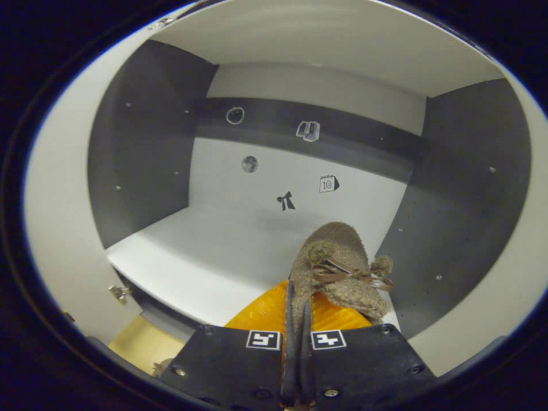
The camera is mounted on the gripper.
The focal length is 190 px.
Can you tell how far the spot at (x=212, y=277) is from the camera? Estimated at 24.2 centimeters.
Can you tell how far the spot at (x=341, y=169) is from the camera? Estimated at 33.0 centimeters.
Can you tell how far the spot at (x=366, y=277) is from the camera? Estimated at 10.9 centimeters.
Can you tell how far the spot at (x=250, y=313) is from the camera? Estimated at 8.9 centimeters.
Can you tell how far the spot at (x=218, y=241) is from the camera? Estimated at 33.8 centimeters.
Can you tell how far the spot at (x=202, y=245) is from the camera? Estimated at 31.5 centimeters.
